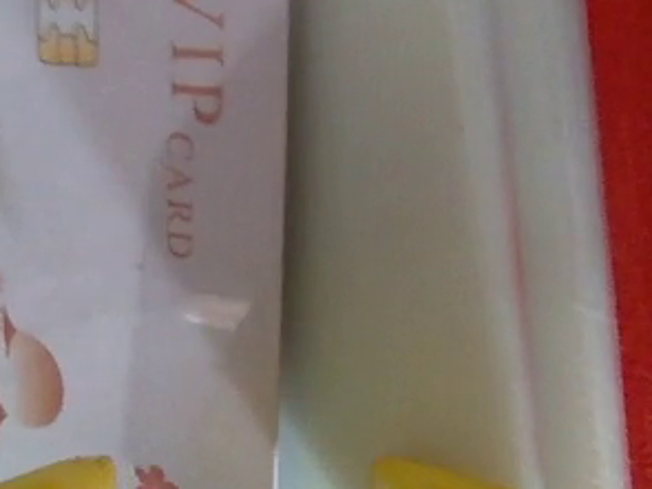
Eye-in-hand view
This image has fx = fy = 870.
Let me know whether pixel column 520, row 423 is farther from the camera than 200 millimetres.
no
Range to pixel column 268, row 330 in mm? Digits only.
91
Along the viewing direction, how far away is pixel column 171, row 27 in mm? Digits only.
88
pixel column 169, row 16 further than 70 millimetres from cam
yes
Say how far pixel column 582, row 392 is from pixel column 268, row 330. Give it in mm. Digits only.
31
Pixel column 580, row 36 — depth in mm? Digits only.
82
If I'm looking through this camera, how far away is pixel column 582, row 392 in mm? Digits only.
87
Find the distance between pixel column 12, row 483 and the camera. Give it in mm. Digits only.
82
